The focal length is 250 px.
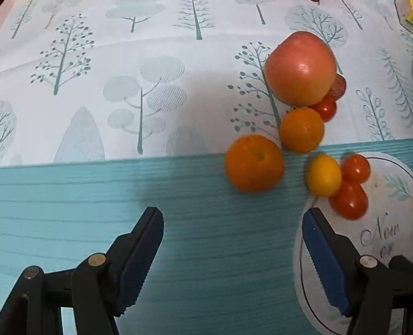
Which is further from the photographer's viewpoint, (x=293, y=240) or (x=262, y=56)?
(x=262, y=56)

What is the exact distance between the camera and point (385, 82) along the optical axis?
0.247 meters

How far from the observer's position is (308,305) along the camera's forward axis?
7.01 inches

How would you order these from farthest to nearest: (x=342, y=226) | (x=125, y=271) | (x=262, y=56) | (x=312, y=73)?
(x=262, y=56) > (x=342, y=226) > (x=312, y=73) > (x=125, y=271)

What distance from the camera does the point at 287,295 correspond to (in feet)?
0.593

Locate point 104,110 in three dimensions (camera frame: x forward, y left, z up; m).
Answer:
(0.216, 0.098, 0.053)

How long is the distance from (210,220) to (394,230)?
0.638 ft

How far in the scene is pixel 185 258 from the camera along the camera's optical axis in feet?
0.612

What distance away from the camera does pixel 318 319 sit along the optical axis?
174 mm

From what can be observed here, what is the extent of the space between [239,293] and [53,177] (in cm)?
19.1

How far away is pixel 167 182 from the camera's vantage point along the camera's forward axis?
0.663ft

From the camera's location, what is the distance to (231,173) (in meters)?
0.181

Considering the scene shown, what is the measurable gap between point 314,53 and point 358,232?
0.170m

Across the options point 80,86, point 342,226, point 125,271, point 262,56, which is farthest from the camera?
point 262,56

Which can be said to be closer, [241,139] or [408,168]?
[241,139]

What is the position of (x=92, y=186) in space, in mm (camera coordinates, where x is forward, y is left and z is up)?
(197, 99, -18)

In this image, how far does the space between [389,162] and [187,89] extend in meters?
0.231

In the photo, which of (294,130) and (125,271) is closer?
(125,271)

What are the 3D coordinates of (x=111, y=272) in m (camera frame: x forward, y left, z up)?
(0.072, 0.032, -0.035)

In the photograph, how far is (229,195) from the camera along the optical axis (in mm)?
201

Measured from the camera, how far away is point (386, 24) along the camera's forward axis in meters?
0.288

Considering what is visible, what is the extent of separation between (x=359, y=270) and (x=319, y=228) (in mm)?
28

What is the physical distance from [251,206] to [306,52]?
136 millimetres
